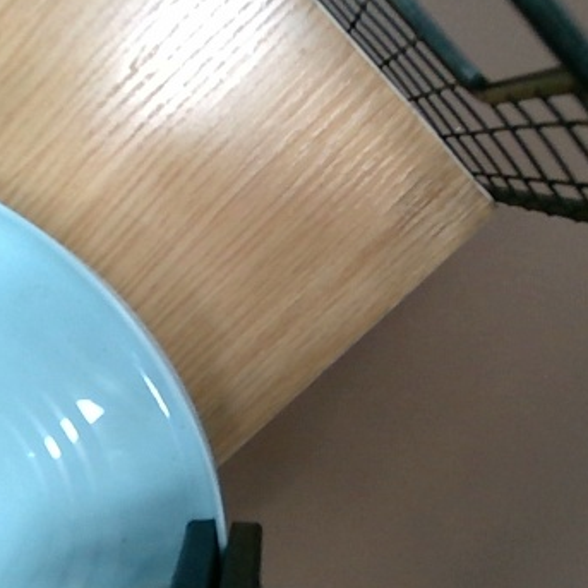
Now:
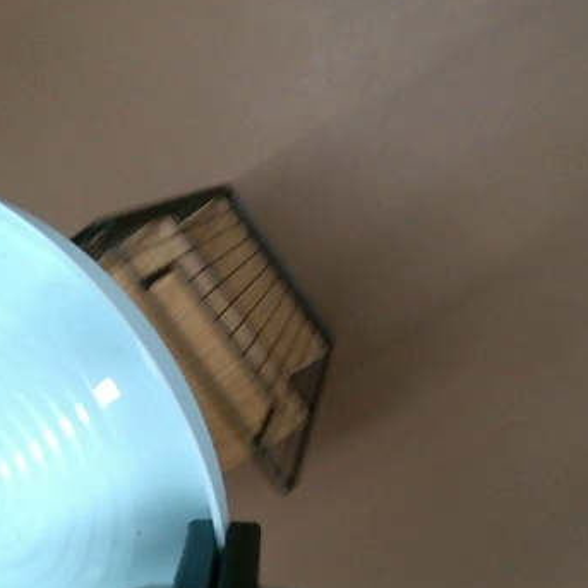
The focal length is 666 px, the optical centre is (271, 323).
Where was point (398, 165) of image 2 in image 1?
out of view
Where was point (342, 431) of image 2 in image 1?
[436, 327]
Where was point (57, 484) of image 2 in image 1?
moved
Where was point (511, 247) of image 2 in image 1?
out of view
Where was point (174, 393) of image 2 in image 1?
moved
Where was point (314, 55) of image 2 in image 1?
out of view
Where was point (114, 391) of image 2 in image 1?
moved
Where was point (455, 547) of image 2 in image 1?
out of view
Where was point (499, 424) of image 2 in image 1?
out of view
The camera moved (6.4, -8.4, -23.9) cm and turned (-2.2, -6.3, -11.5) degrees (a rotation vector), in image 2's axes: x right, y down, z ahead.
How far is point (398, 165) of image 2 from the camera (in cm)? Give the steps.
Same point in image 1: out of view, so can't triangulate
Estimated depth ≈ 51.0 cm
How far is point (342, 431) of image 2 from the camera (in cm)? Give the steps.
Same point in image 1: (436, 327)
Lens distortion: small
With the camera's turn undone = (436, 327) rotated by (2.2, 6.3, 11.5) degrees = (514, 343)
Shift in x = 514 - 342 = 172 px
Pixels from centre = 514 - 271 = 243 px
Depth = (focal length × move right - pixels from centre × move ahead) / shift = (666 × 6.4 - 243 × (-23.9)) / 172 = (4262.4 - (-5807.7)) / 172 = 10070.1 / 172 = 58.5 cm
